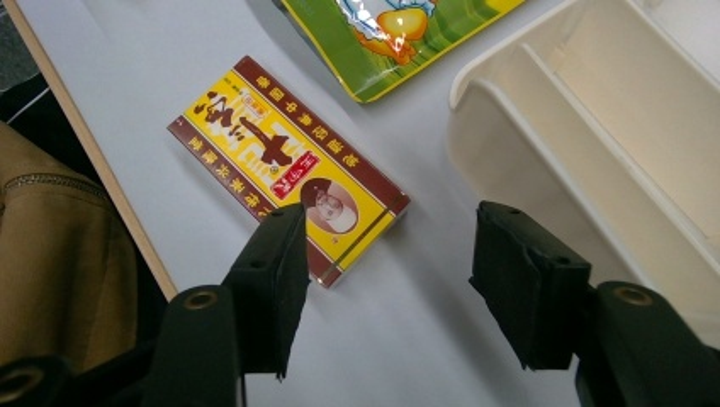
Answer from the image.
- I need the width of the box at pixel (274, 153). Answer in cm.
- around 5.8 cm
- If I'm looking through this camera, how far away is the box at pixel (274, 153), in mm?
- around 186 mm
